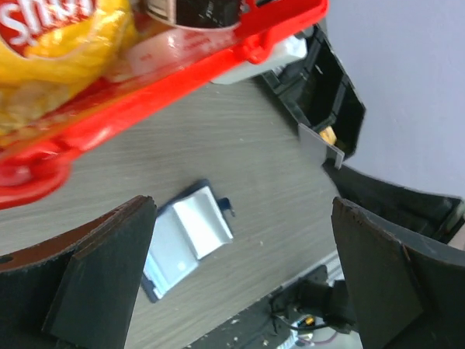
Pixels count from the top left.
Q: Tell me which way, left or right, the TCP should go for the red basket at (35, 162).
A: Left, no doubt.
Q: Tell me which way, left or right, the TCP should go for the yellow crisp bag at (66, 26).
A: Left, no doubt.
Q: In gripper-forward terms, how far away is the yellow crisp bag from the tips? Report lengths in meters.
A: 0.156m or so.
